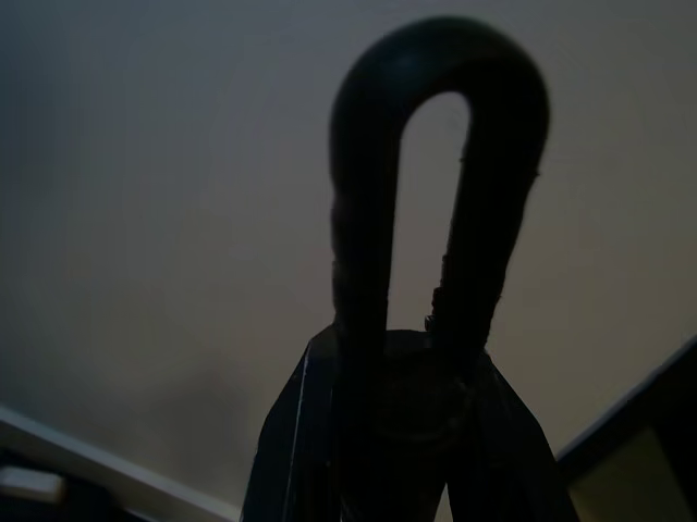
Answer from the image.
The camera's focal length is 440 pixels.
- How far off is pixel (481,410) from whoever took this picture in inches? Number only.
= 2.7
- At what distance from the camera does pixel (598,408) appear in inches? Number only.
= 14.0
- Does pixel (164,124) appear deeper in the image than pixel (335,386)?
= Yes.
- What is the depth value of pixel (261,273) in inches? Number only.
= 14.8
